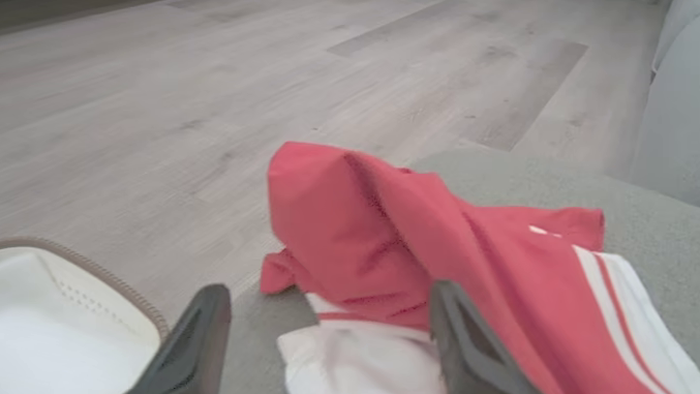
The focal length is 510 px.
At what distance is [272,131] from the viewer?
121.2 cm

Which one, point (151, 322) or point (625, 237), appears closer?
point (625, 237)

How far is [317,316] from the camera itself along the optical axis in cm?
23.1

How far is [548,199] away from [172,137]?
952 millimetres

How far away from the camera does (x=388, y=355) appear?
0.210 metres

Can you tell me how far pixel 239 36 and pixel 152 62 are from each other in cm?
37.3

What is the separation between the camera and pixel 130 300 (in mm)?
512

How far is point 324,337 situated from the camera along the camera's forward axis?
221 millimetres

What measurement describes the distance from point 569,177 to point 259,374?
0.964ft

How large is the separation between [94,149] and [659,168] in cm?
102.6

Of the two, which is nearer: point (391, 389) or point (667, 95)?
point (391, 389)

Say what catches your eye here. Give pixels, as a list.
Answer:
- garment [498,319]

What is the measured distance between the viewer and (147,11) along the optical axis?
190.0 centimetres

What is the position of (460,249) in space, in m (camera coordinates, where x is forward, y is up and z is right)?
(0.188, -0.020, 0.040)

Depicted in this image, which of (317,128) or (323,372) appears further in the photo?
(317,128)

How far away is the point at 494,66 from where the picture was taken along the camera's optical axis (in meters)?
1.798

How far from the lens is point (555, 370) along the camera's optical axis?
18.4cm

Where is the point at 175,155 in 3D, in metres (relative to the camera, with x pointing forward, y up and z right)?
(1.074, 0.088, -0.372)
